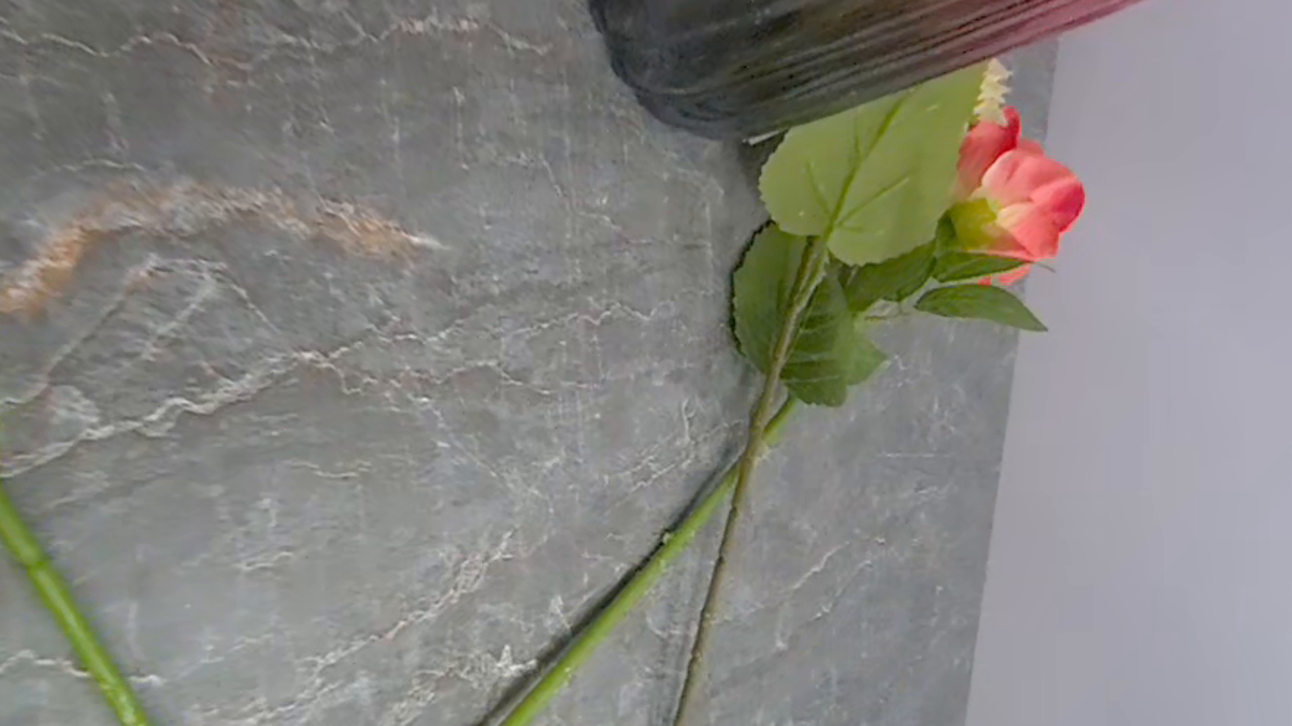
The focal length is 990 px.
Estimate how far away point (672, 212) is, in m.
0.33
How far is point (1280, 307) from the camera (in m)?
0.56
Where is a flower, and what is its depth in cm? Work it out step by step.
Pixel: (1016, 194)
Edge pixels: (957, 231), (1056, 160)
Span in pixels = √((1056 − 957)² + (231 − 160)²) = 122 px
True span ≈ 5.6 cm
Depth = focal length × true span / span in pixels = 990 × 5.6 / 122 = 45.4 cm
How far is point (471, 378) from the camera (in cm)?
27.0
